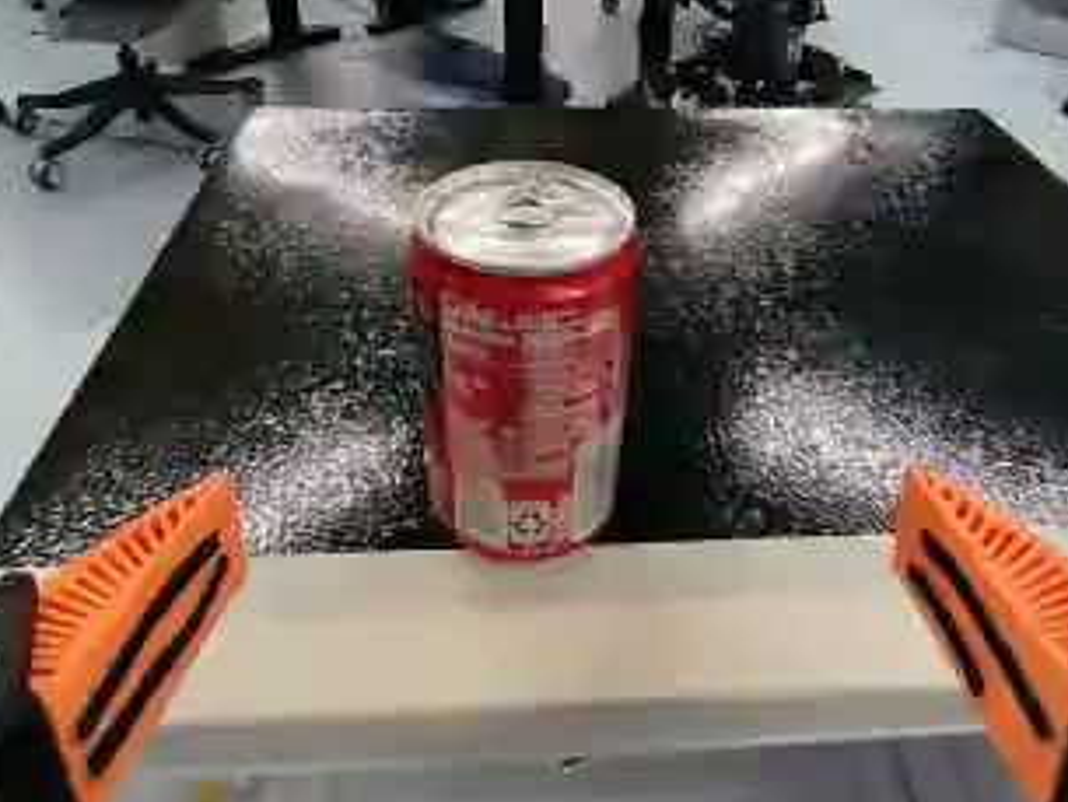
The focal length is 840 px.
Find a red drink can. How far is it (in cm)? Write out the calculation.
Position in the image: (523, 362)
Edges: (432, 360), (628, 360)
Apparent size = 628 - 432 = 196 px
Real size: about 5.0 cm
Distance from the camera = focal length * real size / apparent size = 840 * 5.0 / 196 = 21.4 cm
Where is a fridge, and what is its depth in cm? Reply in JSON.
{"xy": [817, 611], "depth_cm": 23.0}
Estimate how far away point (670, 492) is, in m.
0.268
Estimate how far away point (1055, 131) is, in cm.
260.4
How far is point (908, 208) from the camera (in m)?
0.436
